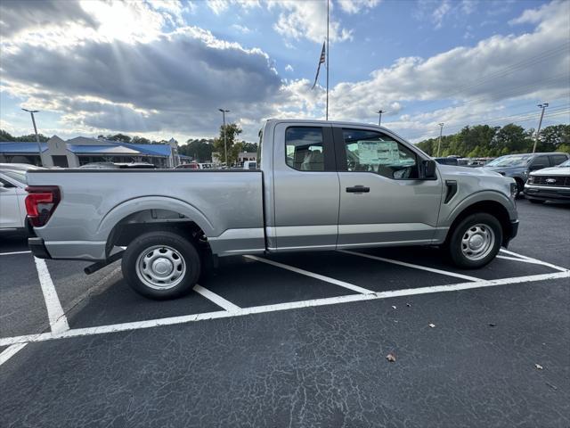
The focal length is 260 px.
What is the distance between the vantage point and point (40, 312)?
116 inches

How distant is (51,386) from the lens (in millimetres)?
1939

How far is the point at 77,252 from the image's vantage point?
286 cm

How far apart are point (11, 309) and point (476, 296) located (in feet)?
18.3

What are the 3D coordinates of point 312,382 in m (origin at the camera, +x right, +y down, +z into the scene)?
(0.21, 1.28, 1.95)

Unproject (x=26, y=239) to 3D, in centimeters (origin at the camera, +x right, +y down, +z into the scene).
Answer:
(-598, 59, 594)

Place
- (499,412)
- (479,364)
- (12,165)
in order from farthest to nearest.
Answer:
(12,165) > (479,364) > (499,412)

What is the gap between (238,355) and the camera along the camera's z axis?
225 centimetres

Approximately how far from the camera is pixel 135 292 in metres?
3.33

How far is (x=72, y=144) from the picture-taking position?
167ft

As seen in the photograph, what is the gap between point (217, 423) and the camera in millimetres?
1653

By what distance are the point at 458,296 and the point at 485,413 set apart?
66.7 inches

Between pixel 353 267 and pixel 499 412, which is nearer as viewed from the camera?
pixel 499 412

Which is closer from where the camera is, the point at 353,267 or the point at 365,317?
the point at 365,317

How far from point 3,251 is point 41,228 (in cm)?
384

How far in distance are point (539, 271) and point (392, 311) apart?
9.17 feet

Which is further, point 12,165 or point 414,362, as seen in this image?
point 12,165

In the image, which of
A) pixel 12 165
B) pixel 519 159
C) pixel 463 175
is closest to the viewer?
pixel 463 175

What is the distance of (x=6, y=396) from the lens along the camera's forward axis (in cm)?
185

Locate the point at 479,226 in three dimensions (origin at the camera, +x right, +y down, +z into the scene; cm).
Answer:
(291, 18, 384)

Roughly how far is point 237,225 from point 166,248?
890 millimetres

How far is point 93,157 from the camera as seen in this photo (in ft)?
147

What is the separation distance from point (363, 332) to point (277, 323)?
87cm
